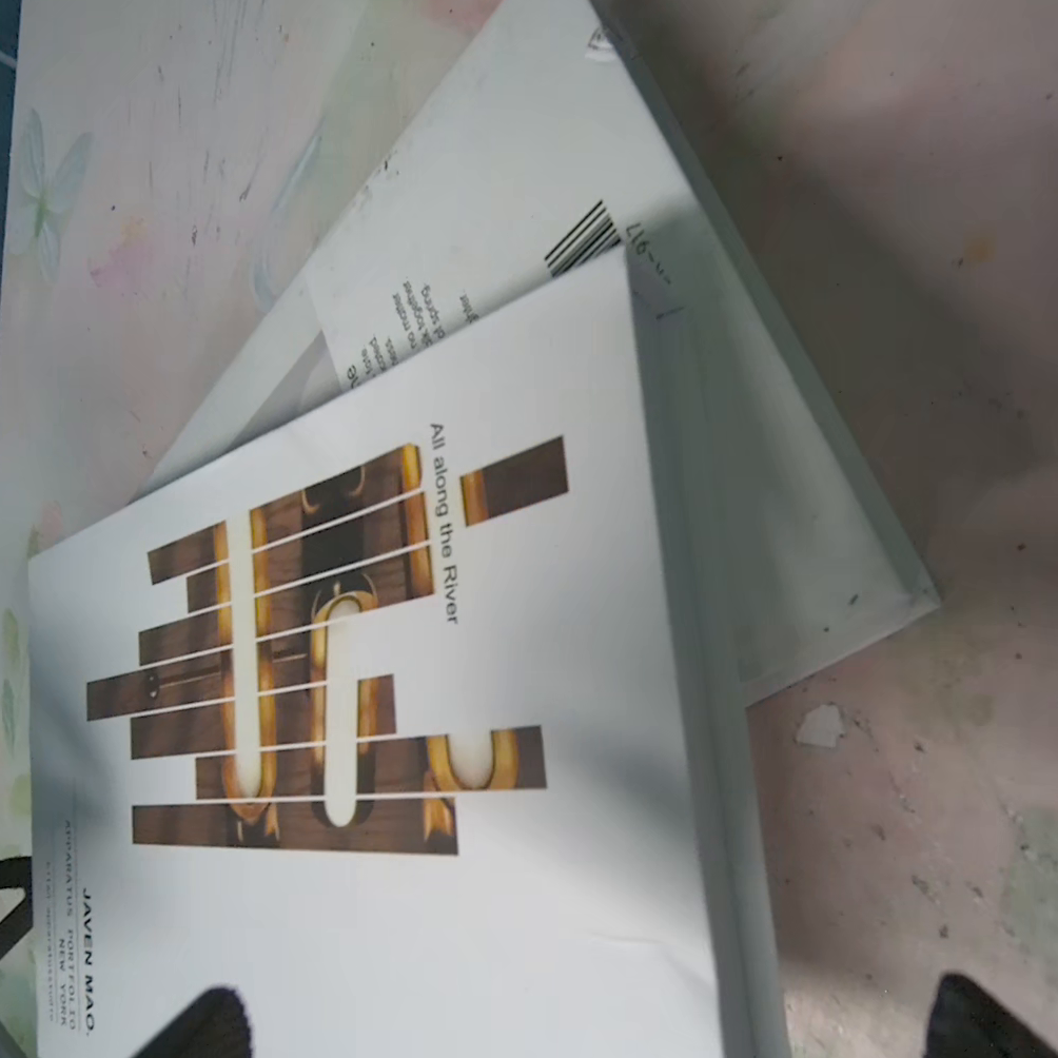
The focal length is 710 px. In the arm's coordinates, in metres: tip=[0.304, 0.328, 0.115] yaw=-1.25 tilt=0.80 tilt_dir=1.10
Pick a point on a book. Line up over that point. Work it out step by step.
Book: at (428, 830)
Going straight down, the gripper lands at: (679, 943)
Error right in the image: about -0.061 m
Error up in the image: about 0.011 m
Image right, in the arm's axes = (cos(yaw), sin(yaw)) = (cos(-1.25), sin(-1.25)) = (0.315, -0.949)
Image up, in the arm's axes = (-sin(yaw), cos(yaw)) = (0.949, 0.315)
Move = error right * image right + error up * image up = -0.061 * (0.315, -0.949) + 0.011 * (0.949, 0.315) = (-0.009, 0.061) m
Goal = tip + move = (0.304, 0.328) + (-0.009, 0.061) = (0.295, 0.389) m
Distance to move = sqrt((-0.009)^2 + 0.061^2) = 0.062 m
Lined up before the move (within 0.02 m)? 0.062 >= 0.02, so no
